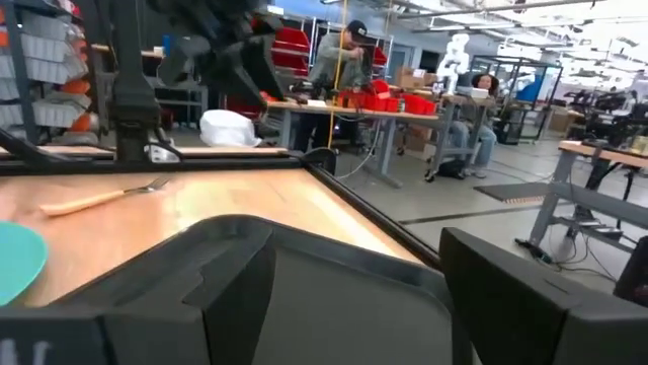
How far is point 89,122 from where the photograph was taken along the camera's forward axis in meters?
2.744

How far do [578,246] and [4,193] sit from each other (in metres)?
3.172

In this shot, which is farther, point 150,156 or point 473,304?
point 150,156

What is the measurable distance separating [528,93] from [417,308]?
224.01 inches

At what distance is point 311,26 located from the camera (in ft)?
15.471

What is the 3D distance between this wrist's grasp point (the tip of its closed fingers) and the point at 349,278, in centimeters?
30.5

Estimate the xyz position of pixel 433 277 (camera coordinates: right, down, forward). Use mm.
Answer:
(133, 114, 402)

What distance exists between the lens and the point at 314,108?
2556 millimetres

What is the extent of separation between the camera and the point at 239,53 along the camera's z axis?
354 millimetres

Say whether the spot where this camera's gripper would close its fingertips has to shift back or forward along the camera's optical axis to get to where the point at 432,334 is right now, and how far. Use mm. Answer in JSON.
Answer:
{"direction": "forward", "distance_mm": 220}

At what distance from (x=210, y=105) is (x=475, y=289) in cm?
421.6

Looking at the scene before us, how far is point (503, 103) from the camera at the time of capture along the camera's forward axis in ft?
16.113

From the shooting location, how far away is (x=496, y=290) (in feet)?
0.249

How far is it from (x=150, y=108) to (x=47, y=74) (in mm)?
2111

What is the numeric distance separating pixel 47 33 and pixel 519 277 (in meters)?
2.834

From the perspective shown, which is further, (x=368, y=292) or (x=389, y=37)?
(x=389, y=37)

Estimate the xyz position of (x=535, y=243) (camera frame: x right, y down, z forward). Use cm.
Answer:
(154.7, 43.9, 240.5)

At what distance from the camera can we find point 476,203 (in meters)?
3.115

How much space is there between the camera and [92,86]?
312.9cm

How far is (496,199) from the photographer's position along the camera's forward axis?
3302 mm

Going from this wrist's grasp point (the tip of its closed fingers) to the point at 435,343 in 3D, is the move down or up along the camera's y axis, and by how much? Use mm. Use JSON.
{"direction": "down", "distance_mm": 136}

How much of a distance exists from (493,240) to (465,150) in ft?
4.682

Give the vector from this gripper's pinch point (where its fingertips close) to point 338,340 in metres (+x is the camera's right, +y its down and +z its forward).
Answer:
(0.002, 0.127, 0.196)

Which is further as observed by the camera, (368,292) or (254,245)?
(368,292)

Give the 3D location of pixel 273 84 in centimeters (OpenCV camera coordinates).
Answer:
(-6.5, -12.5, 41.3)

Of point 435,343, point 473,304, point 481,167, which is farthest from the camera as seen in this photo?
point 481,167

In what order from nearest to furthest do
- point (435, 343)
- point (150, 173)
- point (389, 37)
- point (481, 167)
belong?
point (435, 343) < point (150, 173) < point (481, 167) < point (389, 37)
